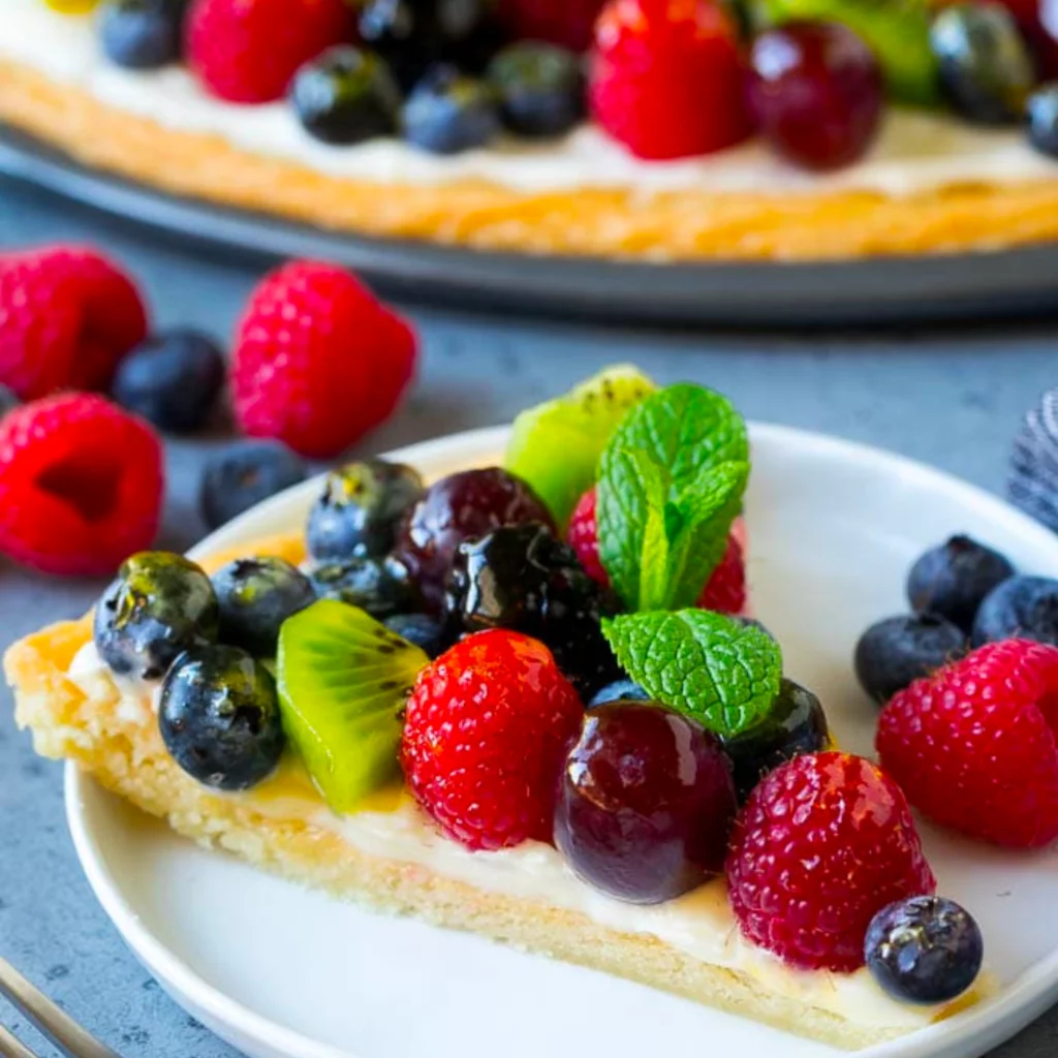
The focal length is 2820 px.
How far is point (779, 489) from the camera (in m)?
0.40
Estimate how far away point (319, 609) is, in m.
0.35
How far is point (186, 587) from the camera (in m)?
0.35
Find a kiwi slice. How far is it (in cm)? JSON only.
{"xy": [344, 696], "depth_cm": 33.8}
